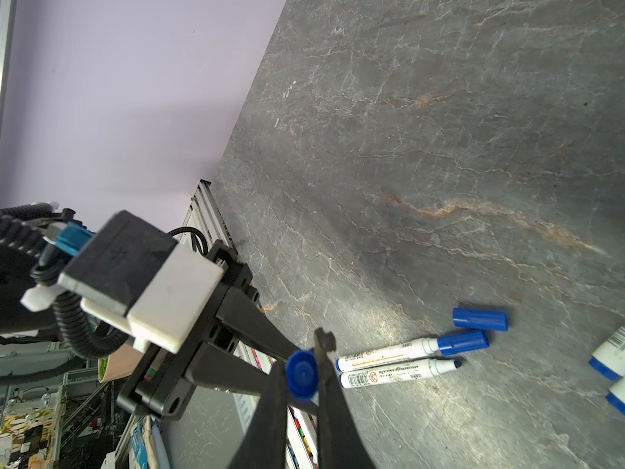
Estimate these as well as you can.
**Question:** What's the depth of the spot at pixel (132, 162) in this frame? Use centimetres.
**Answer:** 58.0 cm.

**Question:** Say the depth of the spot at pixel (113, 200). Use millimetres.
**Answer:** 610 mm.

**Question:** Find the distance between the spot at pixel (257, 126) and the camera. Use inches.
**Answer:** 20.3 in.

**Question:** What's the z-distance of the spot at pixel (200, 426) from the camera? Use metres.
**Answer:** 0.500 m.

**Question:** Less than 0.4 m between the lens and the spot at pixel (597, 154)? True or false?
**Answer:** True.

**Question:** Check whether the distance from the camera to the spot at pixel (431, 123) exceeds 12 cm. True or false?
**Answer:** True.

